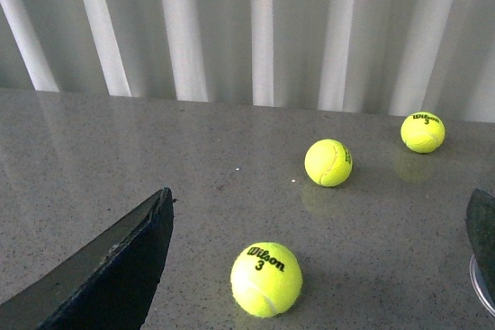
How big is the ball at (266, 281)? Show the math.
True size ≈ 6.6 cm
Endpoints: (253, 244), (278, 313)
Size in pixels = √((278 - 253)² + (313 - 244)²) = 73 px
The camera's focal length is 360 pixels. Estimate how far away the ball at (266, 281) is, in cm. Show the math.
Distance from the camera = focal length · true size / size in pixels = 360 · 6.6 / 73 = 32.5 cm
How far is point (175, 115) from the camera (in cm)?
67.1
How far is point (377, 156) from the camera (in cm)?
59.1
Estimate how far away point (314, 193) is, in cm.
50.4
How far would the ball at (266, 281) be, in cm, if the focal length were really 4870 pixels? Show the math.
Distance from the camera = focal length · true size / size in pixels = 4870 · 6.6 / 73 = 440.3 cm
